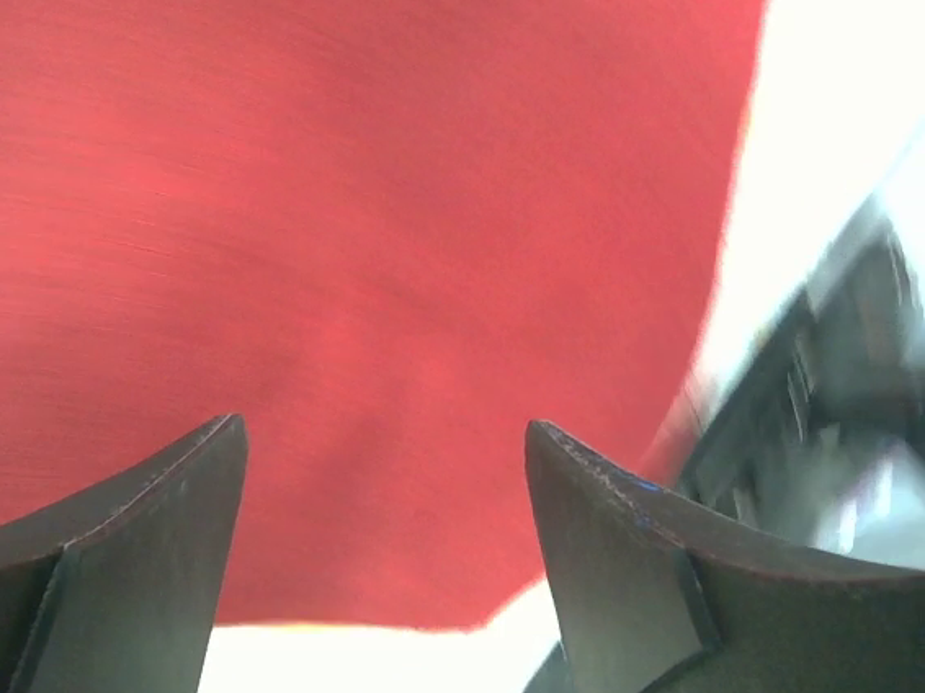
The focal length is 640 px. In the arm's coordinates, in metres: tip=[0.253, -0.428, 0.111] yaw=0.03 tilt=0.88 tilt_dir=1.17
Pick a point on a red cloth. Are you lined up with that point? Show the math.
Red cloth: pixel (386, 210)
Going straight down, the gripper lands at: (274, 383)
Error right in the picture ≈ 0.042 m
Error up in the picture ≈ 0.062 m
Picture right, in the arm's axes = (cos(yaw), sin(yaw)) = (cos(0.03), sin(0.03)) = (1.000, 0.030)
Picture up, in the arm's axes = (-sin(yaw), cos(yaw)) = (-0.030, 1.000)
Move = error right × picture right + error up × picture up = 0.042 × (1.000, 0.030) + 0.062 × (-0.030, 1.000) = (0.040, 0.063) m
Goal = tip + move = (0.253, -0.428) + (0.040, 0.063) = (0.293, -0.365) m
Length of the move = √(0.040² + 0.063²) = 0.075 m
Lined up (within 0.02 m)? 0.075 ≥ 0.02, so no
